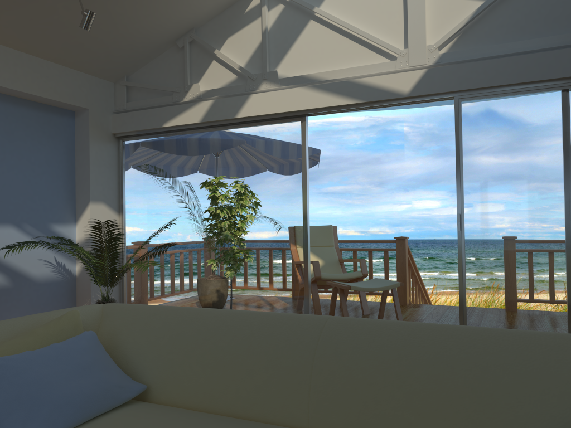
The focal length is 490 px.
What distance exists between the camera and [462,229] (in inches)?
150

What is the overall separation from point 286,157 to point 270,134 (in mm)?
277

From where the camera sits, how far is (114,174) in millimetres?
5284

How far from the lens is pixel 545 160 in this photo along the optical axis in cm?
358

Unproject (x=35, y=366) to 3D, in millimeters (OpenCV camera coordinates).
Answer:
(-834, 508, 1648)

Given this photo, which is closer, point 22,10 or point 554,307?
point 554,307

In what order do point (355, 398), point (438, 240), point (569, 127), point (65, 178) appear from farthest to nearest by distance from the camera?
point (438, 240) → point (65, 178) → point (569, 127) → point (355, 398)

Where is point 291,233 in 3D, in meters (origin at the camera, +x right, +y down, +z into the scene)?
(0.05, 0.17, 4.49)

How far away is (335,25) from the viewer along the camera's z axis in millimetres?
4301

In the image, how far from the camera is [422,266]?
33.9 feet

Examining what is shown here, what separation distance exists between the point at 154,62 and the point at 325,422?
176 inches

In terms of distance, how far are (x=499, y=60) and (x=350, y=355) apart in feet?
9.52

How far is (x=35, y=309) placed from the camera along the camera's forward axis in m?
4.62

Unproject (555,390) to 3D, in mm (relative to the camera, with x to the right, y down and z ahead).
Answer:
(748, 491, 1371)

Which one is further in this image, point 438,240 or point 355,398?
point 438,240

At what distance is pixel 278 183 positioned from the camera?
179 inches

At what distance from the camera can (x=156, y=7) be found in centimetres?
440

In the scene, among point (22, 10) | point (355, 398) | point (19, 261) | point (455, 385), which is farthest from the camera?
point (19, 261)

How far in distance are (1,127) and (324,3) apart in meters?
3.04

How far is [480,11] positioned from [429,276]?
23.9 ft

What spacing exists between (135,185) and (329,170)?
6057 millimetres

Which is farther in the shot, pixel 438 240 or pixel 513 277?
pixel 438 240

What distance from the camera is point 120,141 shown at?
17.5 ft
